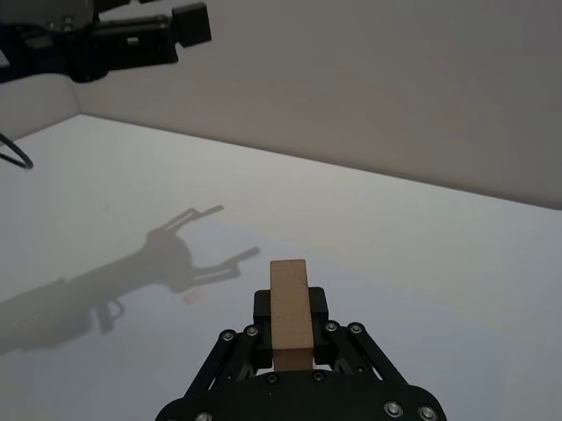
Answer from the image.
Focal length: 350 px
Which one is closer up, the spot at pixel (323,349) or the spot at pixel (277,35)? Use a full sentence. Of the spot at pixel (323,349) and the spot at pixel (277,35), the camera is closer to the spot at pixel (323,349).
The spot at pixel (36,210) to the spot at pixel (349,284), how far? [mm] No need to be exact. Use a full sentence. Going straight from the spot at pixel (36,210) to the spot at pixel (349,284) covers 395 millimetres.
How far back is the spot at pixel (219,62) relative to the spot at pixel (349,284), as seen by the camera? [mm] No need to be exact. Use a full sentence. Measured from the camera, the spot at pixel (219,62) sits behind the spot at pixel (349,284) by 173 millimetres.
